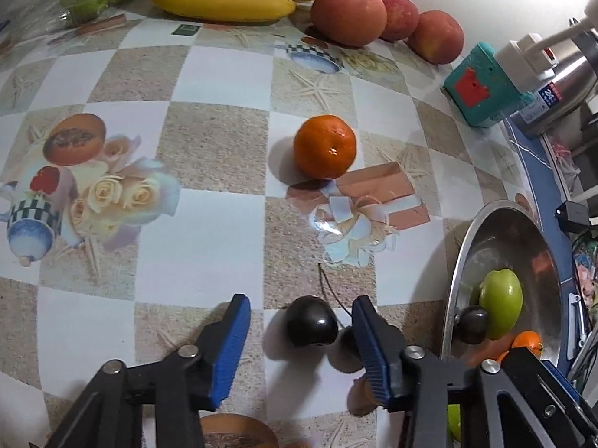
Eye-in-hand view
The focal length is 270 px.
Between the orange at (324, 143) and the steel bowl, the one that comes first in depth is the orange.
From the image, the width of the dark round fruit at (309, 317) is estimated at 24 millimeters.
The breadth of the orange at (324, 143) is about 35 millimeters.
